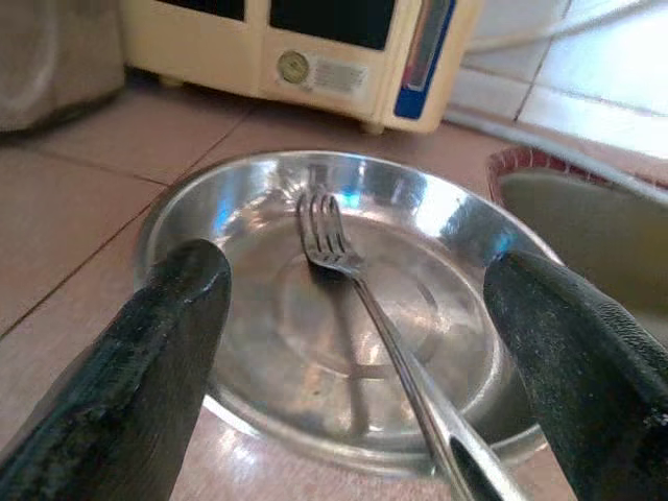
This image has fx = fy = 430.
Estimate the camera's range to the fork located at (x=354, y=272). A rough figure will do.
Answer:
19 centimetres.
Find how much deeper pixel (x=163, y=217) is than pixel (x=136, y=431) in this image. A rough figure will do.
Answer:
10 centimetres.
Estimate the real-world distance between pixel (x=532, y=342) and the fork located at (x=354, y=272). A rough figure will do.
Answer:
11 centimetres.
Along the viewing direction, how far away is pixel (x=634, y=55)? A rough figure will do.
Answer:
38 centimetres.
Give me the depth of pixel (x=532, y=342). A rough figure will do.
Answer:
8 centimetres.
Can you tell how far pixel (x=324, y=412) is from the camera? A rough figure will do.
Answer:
14 centimetres.
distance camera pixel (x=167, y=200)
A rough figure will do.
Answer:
17 centimetres.
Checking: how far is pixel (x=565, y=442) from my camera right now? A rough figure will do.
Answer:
7 centimetres.
